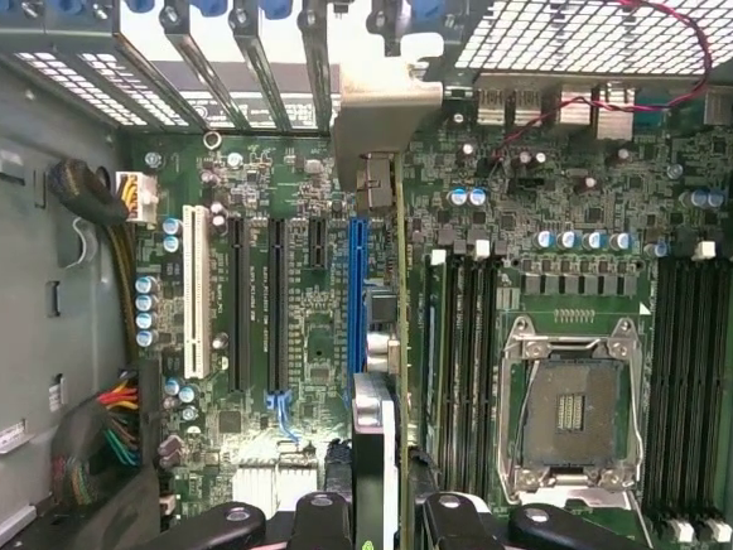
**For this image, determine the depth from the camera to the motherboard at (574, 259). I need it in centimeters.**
26.0 centimeters

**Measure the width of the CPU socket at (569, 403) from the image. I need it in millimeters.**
75 millimeters

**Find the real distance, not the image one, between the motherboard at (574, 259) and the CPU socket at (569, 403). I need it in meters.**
0.077 meters

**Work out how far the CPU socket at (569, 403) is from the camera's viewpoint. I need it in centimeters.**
26.5 centimeters

